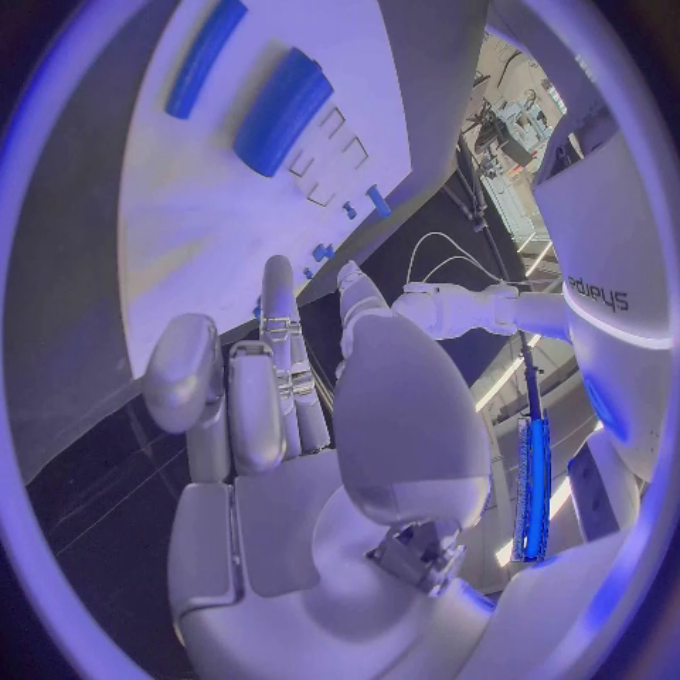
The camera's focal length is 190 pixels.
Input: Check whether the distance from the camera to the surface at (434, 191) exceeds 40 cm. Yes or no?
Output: yes
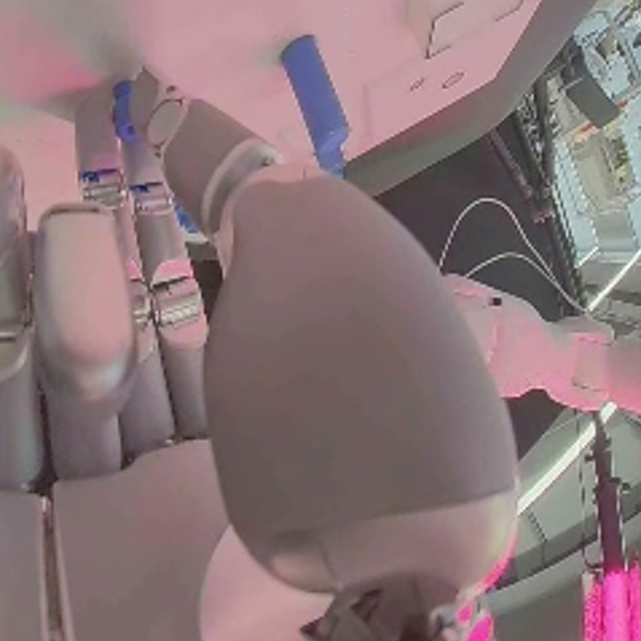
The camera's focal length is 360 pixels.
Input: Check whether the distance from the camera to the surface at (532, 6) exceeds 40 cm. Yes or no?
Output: no
